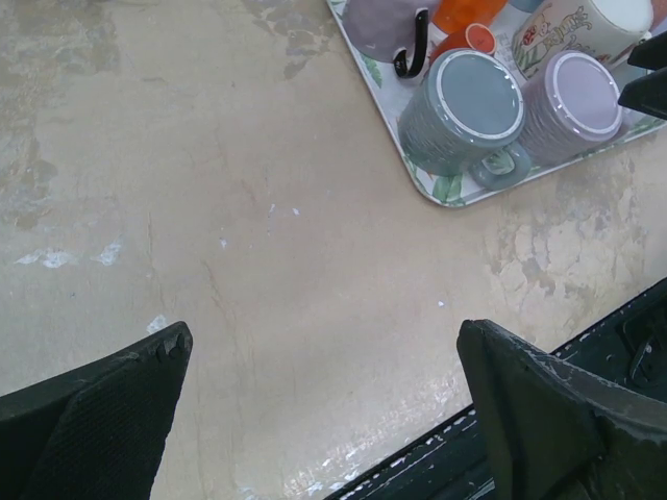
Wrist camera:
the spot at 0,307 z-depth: 33.0 cm.
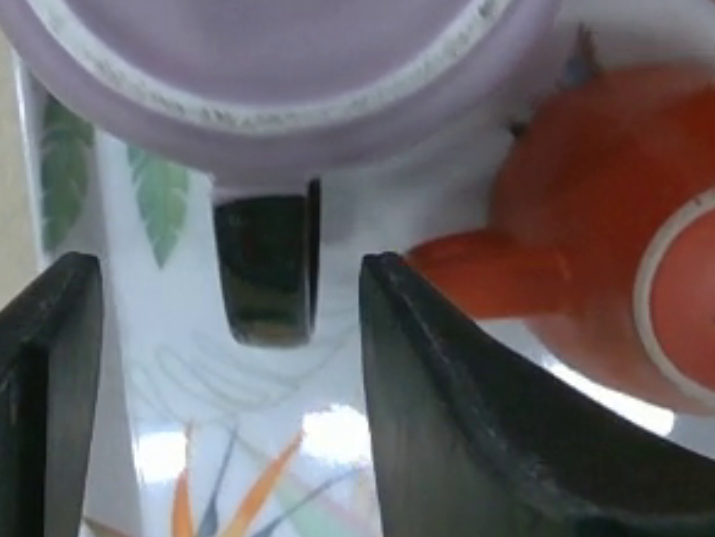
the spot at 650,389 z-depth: 18.2 cm.
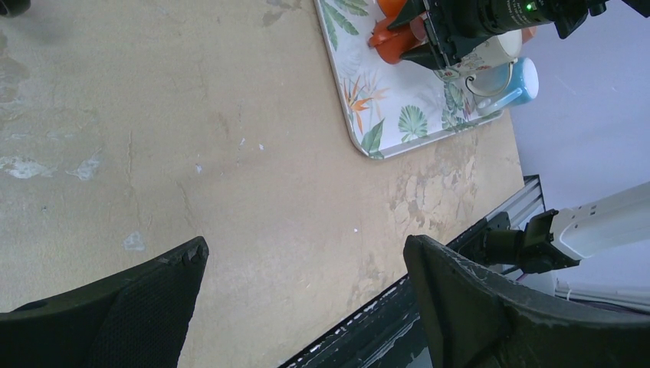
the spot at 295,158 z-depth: 38.4 cm.
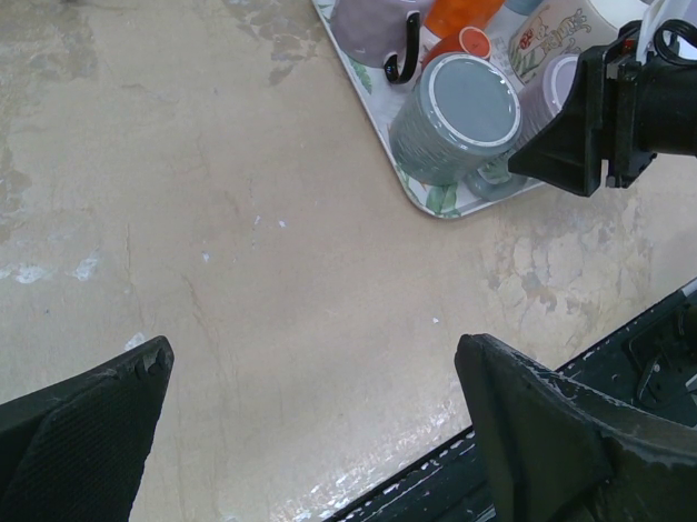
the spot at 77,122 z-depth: 38.1 cm.
